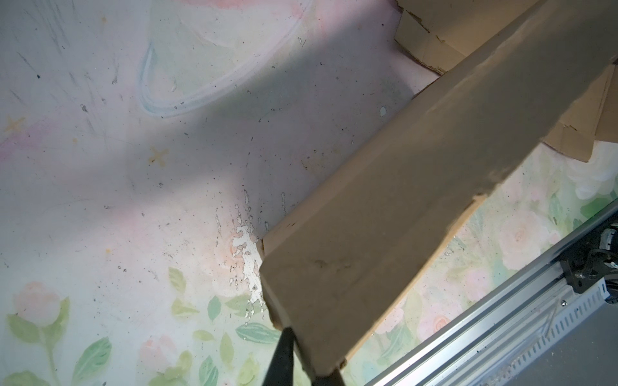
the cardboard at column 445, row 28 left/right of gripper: right
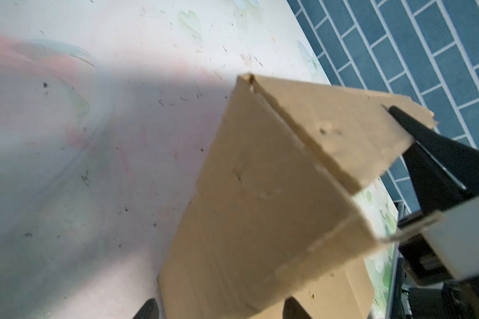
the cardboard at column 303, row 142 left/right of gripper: right
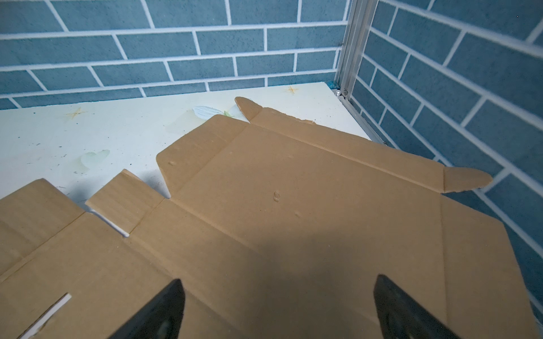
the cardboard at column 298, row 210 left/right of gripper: right
